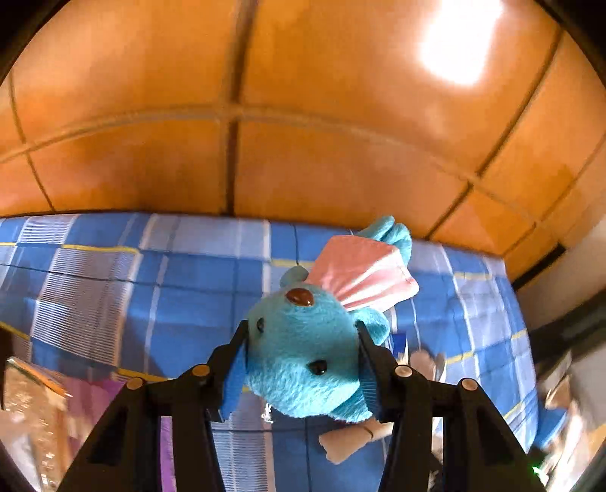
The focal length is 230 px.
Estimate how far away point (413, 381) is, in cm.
6.7
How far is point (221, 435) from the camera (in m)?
0.19
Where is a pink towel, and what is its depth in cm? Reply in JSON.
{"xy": [364, 272], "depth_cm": 13.8}
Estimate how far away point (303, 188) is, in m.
0.33
